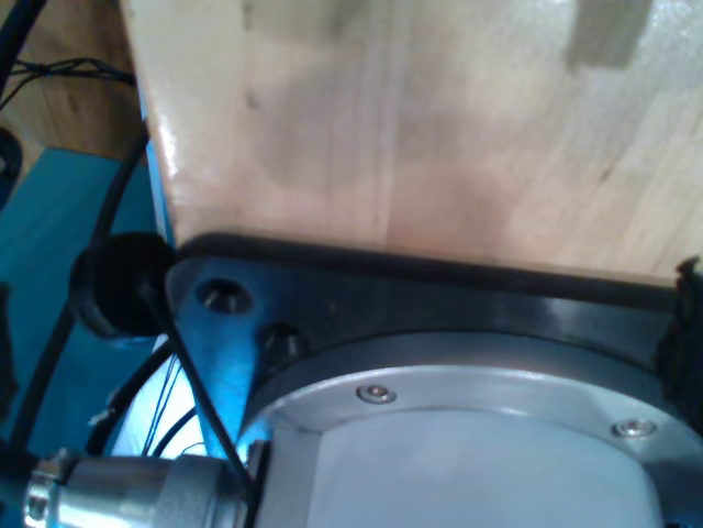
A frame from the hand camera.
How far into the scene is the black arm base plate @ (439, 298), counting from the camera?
5.1 in
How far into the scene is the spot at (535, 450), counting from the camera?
5.2 in
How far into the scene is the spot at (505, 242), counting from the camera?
4.9 in
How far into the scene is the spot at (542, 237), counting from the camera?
4.8 in
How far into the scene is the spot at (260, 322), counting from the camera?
5.6 in
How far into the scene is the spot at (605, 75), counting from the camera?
3.8 in
